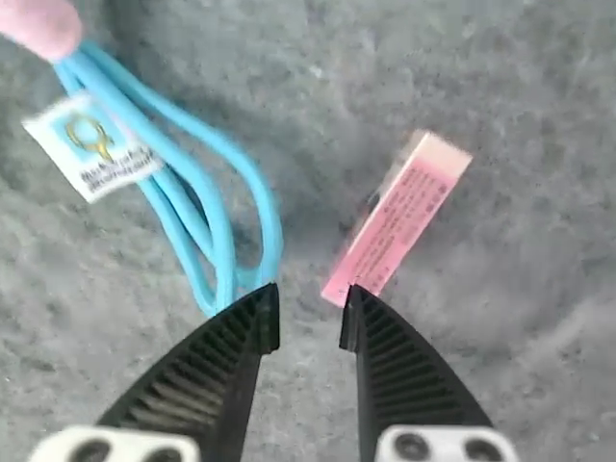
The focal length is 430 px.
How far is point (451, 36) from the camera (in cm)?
12.7
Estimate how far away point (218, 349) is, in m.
0.102
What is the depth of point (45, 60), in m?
0.130
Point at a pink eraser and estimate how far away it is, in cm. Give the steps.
Position in the image: (399, 226)
Opposite edges: (338, 306), (445, 140)
Size in the image = √((445 − 338)² + (306 − 140)²) = 197 px
True size ≈ 6.1 cm
Depth = focal length × true size / size in the image = 430 × 6.1 / 197 = 13.3 cm
